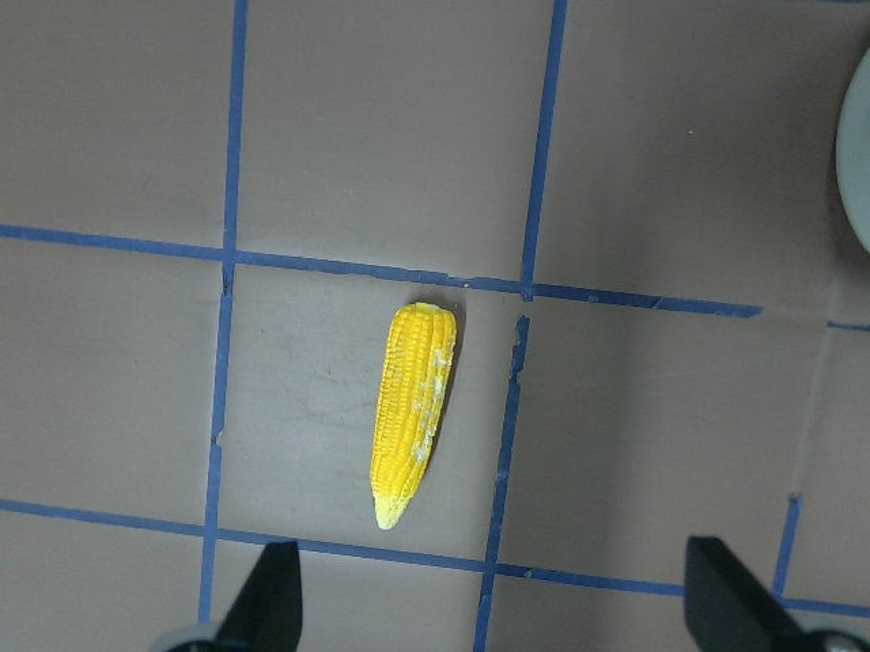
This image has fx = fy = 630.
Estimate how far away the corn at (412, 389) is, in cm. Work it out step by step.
Physical span ≈ 17.9 cm
Opposite edges: (391, 526), (426, 305)
Span in the image = √((426 - 391)² + (526 - 305)²) = 224 px
Distance = focal length × physical span / span in the image = 630 × 17.9 / 224 = 50.3 cm
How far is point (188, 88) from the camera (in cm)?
48.4
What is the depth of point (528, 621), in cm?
53.7
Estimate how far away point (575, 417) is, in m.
0.509
